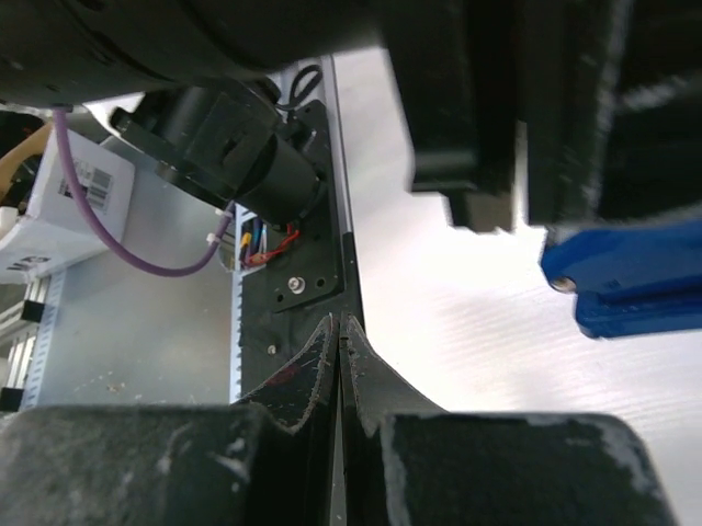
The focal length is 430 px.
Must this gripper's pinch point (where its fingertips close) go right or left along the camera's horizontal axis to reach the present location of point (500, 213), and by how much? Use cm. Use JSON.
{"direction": "right", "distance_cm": 2.7}

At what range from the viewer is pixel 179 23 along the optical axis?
6.9cm

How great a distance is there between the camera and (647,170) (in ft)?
0.211

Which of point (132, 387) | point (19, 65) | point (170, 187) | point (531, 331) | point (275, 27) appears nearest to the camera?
point (275, 27)

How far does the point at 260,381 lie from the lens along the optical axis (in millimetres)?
328

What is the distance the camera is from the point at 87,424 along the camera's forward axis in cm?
3.3

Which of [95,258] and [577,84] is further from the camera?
[95,258]

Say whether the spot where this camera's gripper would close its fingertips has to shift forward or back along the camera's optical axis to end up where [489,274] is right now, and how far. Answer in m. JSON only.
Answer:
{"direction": "forward", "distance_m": 0.112}

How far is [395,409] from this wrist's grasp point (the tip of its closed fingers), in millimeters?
76

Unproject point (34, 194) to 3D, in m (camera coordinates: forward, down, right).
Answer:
(0.465, -0.079, -0.346)

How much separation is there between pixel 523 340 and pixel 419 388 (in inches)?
2.68

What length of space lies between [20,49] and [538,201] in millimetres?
101

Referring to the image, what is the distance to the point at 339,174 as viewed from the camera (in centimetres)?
36.3

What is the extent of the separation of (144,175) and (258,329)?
0.340m

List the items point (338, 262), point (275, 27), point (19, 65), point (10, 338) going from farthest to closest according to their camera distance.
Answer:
1. point (10, 338)
2. point (338, 262)
3. point (19, 65)
4. point (275, 27)

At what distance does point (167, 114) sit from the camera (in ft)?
0.834

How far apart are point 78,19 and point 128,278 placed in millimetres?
477

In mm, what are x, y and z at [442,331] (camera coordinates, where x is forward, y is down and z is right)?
(266, 40, 57)

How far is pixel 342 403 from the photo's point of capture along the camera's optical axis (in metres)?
0.082

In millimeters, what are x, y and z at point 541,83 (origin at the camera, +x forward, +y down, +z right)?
(52, -22, 23)

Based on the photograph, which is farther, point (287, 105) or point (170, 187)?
point (170, 187)

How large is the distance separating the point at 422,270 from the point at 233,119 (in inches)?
6.08

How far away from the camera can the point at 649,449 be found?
192 mm

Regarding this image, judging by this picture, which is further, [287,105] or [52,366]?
[52,366]

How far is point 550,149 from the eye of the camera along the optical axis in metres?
0.059

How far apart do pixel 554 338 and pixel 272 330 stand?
8.05 inches

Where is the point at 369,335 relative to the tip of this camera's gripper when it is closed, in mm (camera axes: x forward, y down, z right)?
(146, 27, 16)
